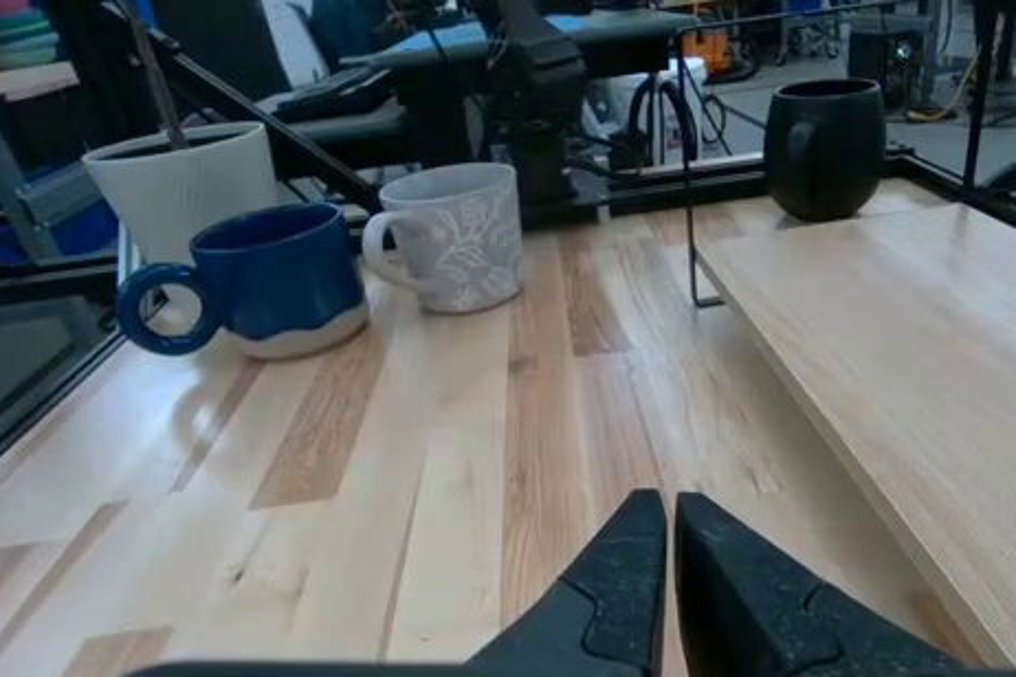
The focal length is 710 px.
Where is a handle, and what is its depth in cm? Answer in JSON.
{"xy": [161, 273], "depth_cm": 50.8}
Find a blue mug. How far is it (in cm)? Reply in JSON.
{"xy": [273, 282], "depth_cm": 50.6}
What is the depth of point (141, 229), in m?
0.572
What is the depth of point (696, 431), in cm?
38.9
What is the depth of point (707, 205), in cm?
74.8
